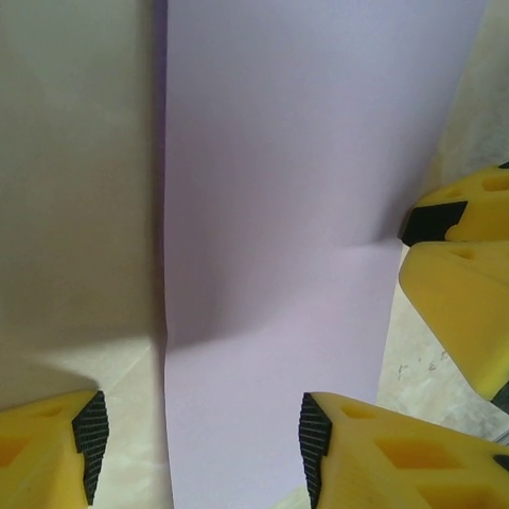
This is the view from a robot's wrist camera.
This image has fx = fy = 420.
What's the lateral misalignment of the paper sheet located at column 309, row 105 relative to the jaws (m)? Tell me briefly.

0.024 m right, approximately.

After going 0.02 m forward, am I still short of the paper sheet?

Yes

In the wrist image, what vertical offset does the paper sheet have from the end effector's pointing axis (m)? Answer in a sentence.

You need 0.062 m up.

